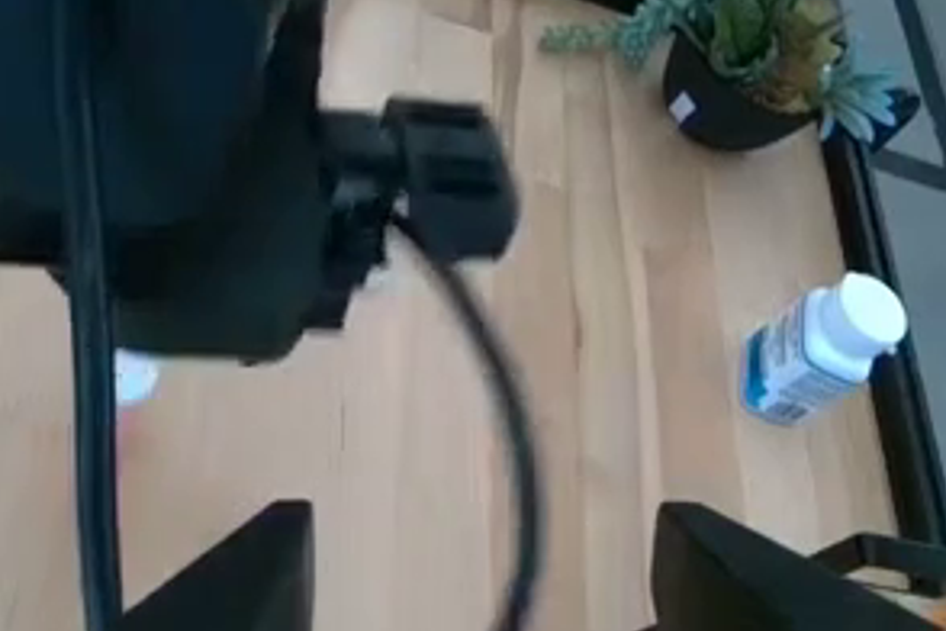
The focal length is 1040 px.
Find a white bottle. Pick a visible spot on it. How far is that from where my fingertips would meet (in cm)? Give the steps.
Where the fingertips would meet: pixel (484, 558), depth ≈ 10.9 cm
White bottle: pixel (812, 352), depth ≈ 52.4 cm
Forward = object depth - fingertip depth = 52.4 - 10.9 = 41.5 cm
Right of the fingertips ≈ 20.6 cm
Down from the fingertips ≈ -3.3 cm
Distance = √(forward² + right² + down²) = √(41.5² + 20.6² + (-3.3)²) = 46.4 cm
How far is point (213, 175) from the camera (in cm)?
18.5
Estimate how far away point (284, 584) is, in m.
0.090
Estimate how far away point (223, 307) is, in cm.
23.2
